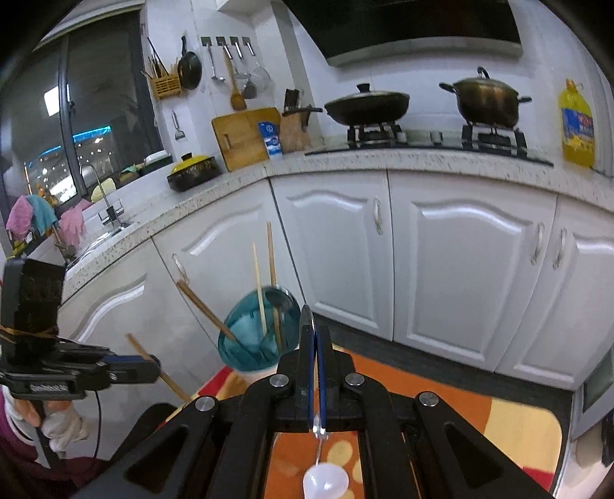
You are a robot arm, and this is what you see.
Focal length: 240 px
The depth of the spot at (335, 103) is 64.4 cm.
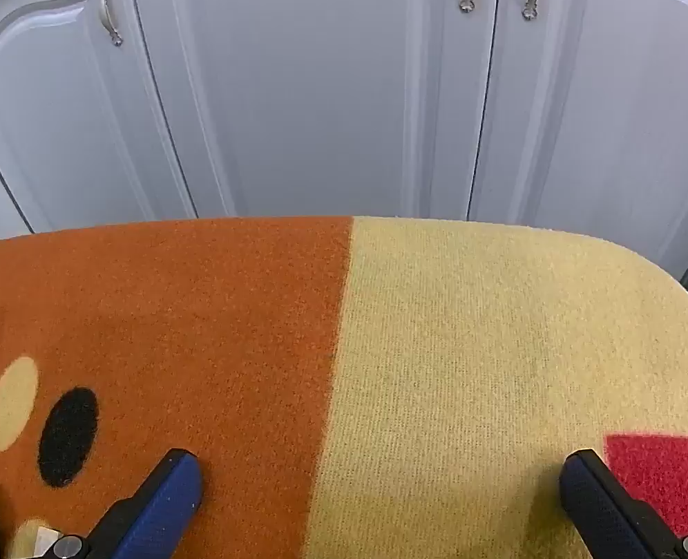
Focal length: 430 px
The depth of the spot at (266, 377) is 12.7 cm.
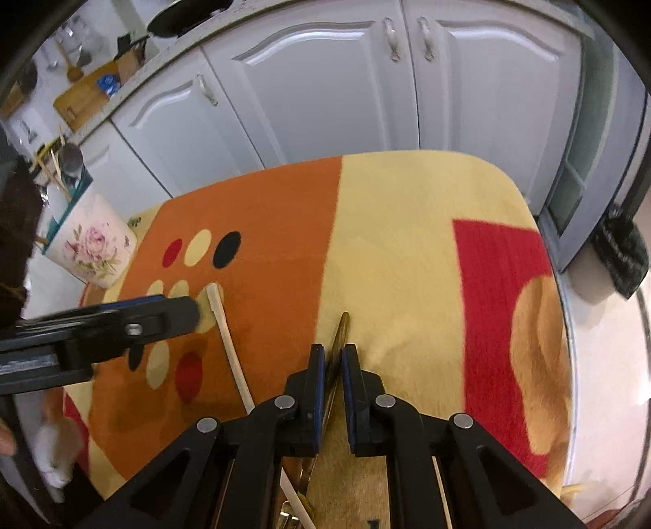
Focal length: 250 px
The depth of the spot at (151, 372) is 15.8 cm.
